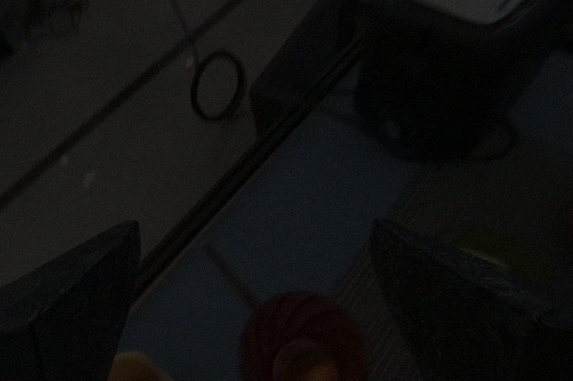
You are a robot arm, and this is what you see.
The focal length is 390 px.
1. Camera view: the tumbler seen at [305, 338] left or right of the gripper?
right
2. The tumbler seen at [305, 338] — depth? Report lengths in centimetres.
27.5 cm
